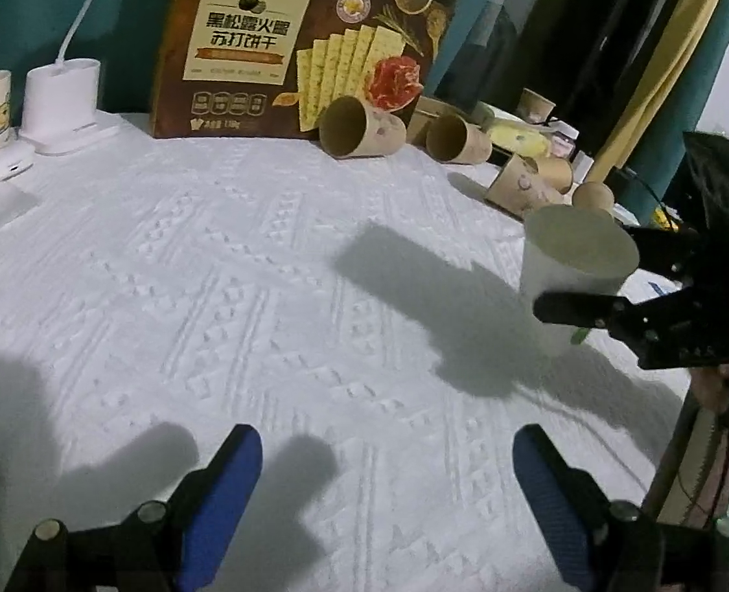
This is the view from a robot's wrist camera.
Estimate the distance from the camera to the white tabletop located at (260, 296). Tell me briefly. Answer "null" if you can't see it.
Answer:
Approximately 23.1 centimeters.
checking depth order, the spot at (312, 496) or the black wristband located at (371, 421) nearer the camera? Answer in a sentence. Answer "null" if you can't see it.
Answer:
null
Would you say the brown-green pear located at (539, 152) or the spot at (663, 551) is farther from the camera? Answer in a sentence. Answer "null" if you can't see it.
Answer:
null
